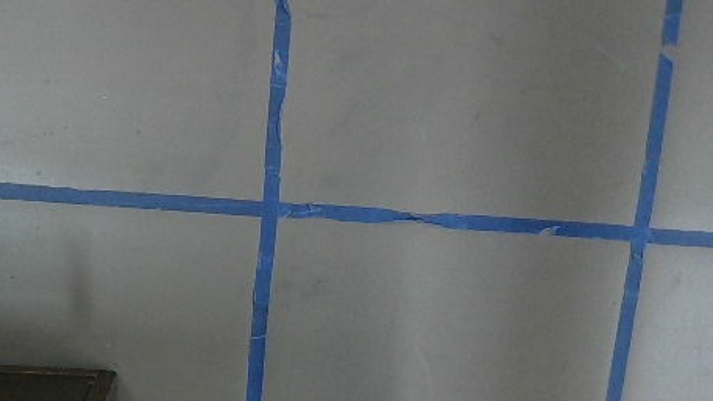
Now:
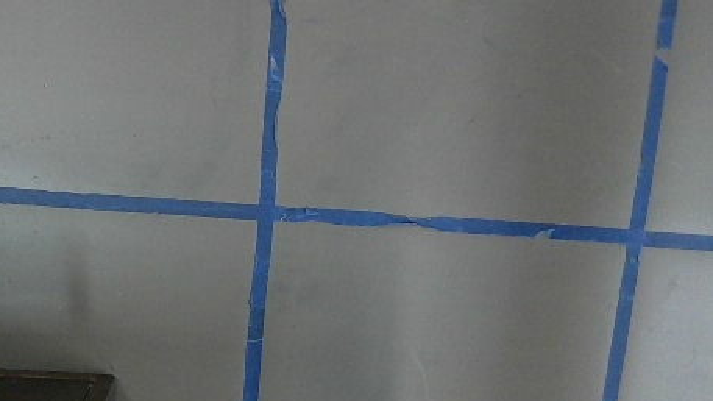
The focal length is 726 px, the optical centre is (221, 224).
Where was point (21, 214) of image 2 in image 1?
[23, 210]
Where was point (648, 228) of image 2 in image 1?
[652, 225]
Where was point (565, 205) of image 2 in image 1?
[570, 202]
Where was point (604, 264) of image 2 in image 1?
[609, 261]
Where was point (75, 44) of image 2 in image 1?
[78, 39]
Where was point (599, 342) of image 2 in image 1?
[603, 340]
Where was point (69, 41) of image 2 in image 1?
[72, 36]
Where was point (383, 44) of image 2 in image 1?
[387, 40]
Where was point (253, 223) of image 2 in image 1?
[257, 220]
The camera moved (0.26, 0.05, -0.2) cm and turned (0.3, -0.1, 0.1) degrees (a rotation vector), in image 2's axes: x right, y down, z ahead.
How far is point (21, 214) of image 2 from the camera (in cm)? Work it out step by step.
Match in image 1: (23, 210)
Lens distortion: small
Without the rotation = (23, 210) rotated by (-0.3, 0.1, -0.1) degrees = (24, 214)
Disparity in x = 24 − 21 = 3 px, too small to triangulate
Depth by eye ≈ 46.2 cm
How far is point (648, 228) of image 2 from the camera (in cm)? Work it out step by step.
Match in image 1: (652, 225)
Lens distortion: small
Without the rotation = (652, 225) rotated by (-0.3, 0.1, -0.1) degrees = (654, 228)
Disparity in x = 654 − 648 = 6 px, too small to triangulate
Depth by eye ≈ 46.5 cm
